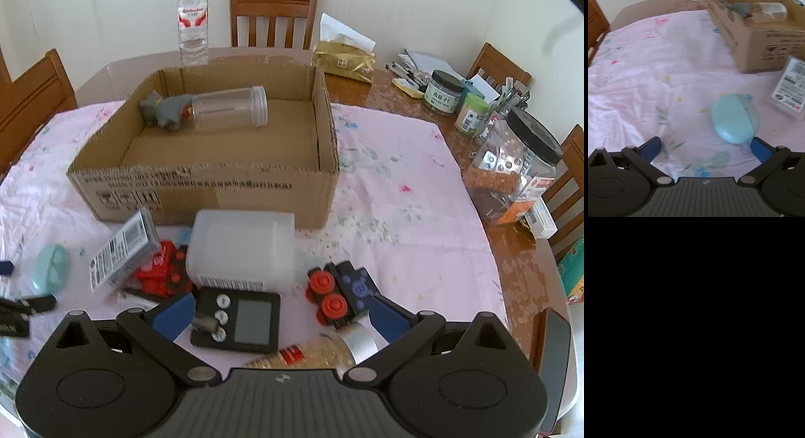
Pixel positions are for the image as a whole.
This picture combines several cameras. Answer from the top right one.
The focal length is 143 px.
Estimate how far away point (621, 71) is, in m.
0.213
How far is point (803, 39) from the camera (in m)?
0.160
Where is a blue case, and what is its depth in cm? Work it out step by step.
Location: (734, 118)
Endpoints: (713, 125), (757, 112)
Apparent span = sqrt((757 - 713)^2 + (125 - 112)^2) = 46 px
Actual span: about 4.9 cm
Depth = focal length * actual span / apparent span = 143 * 4.9 / 46 = 15.2 cm
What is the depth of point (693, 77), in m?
0.198
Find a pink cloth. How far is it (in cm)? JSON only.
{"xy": [635, 83], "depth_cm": 19.5}
